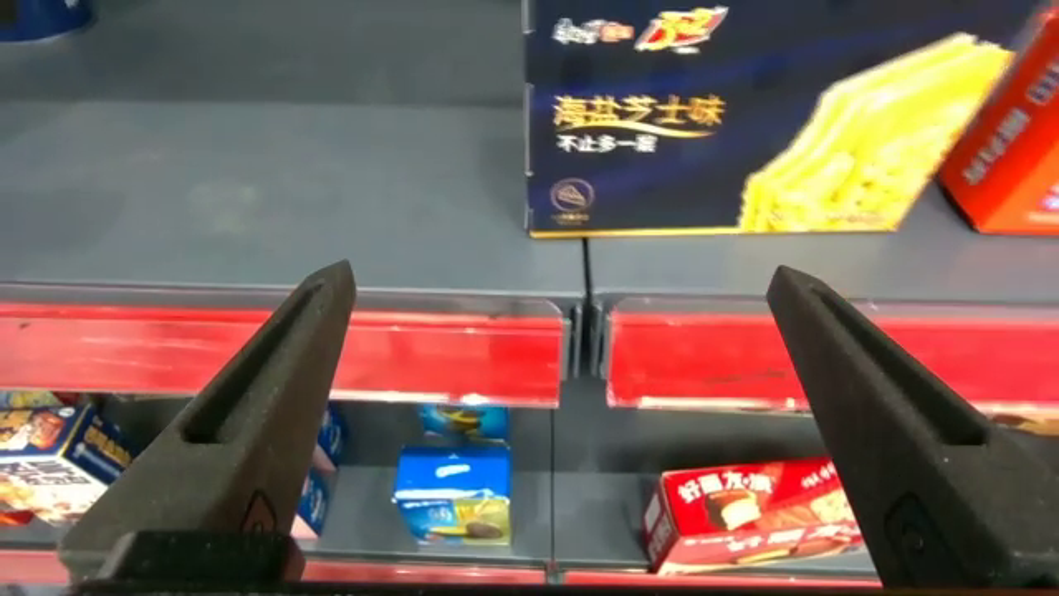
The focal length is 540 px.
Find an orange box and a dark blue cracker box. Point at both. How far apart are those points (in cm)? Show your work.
Orange box: pixel (1001, 164), depth ≈ 21.1 cm
Dark blue cracker box: pixel (454, 480), depth ≈ 44.9 cm
Offset in the image plane ≈ 32.4 cm
Depth offset = 44.9 − 21.1 = 23.8 cm
Straight-line distance = √(offset in the image plane² + depth offset²) = √(32.4² + 23.8²) = 40.2 cm
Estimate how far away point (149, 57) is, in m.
0.351
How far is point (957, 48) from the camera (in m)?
0.170
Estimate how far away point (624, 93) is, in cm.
18.2
